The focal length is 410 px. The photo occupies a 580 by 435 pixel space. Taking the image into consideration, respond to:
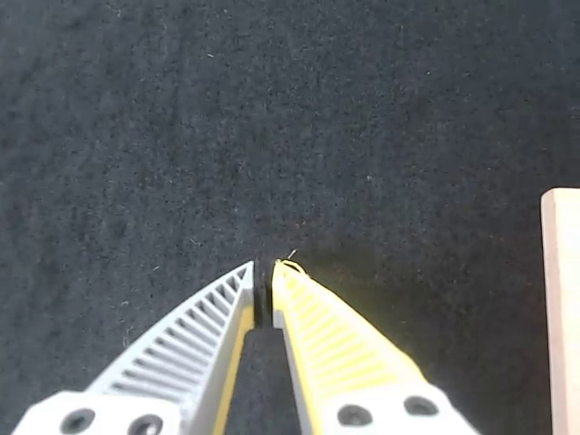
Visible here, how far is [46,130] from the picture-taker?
175mm

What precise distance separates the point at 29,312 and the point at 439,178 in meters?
0.160

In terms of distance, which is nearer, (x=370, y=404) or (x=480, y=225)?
(x=370, y=404)

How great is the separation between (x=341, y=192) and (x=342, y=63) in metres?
0.055

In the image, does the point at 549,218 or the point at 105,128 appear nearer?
the point at 549,218

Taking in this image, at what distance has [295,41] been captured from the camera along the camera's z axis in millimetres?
174

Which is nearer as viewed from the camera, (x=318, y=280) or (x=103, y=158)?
(x=318, y=280)

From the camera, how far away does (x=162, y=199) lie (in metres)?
0.161

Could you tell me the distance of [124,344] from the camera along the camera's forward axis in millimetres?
148

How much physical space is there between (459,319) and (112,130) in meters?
0.150

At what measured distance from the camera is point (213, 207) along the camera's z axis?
0.158 meters

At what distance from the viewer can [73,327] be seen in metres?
0.151

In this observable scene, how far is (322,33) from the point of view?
6.84 inches

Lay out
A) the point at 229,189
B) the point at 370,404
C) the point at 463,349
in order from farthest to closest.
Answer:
the point at 229,189
the point at 463,349
the point at 370,404

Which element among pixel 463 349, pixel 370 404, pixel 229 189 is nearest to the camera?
pixel 370 404

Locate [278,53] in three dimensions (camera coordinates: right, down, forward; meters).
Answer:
(-0.001, -0.067, 0.173)

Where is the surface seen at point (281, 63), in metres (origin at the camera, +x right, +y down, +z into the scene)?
(0.000, -0.062, 0.172)

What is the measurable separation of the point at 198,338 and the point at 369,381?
0.038 m

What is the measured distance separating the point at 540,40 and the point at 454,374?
0.132 m

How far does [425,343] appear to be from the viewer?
0.137 meters

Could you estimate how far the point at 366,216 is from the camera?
151mm

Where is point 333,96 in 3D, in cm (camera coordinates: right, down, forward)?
(2.1, -4.6, 16.5)

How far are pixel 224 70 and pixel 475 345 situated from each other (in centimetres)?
14.1
